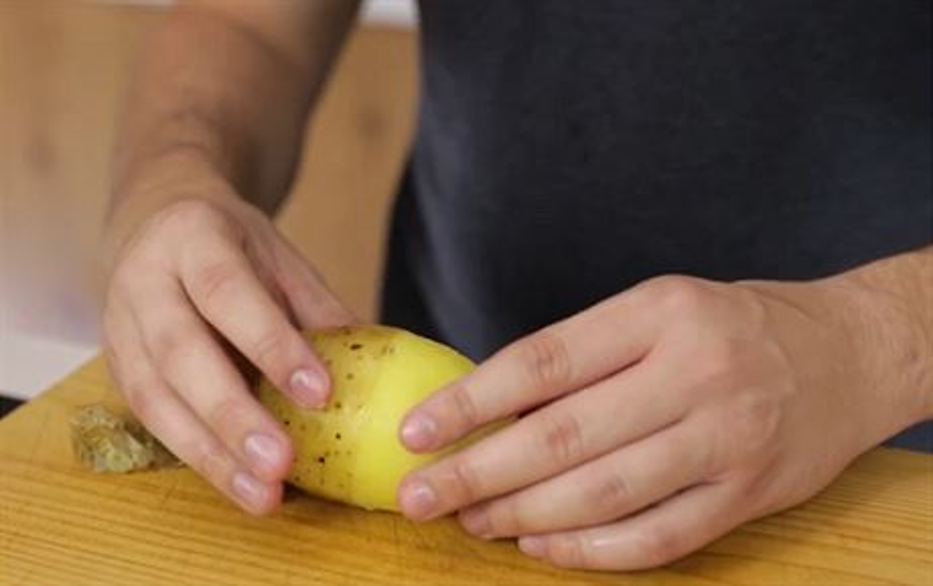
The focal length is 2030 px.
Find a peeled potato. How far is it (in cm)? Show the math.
Pixel: (364, 412)
Endpoints: (315, 493), (410, 333)
Span in pixels = √((410 - 315)² + (493 - 333)²) = 186 px
True span ≈ 6.3 cm
Distance from the camera = focal length · true span / span in pixels = 2030 · 6.3 / 186 = 68.8 cm
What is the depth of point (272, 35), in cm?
94.7
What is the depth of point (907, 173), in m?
0.915
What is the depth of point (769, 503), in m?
0.693
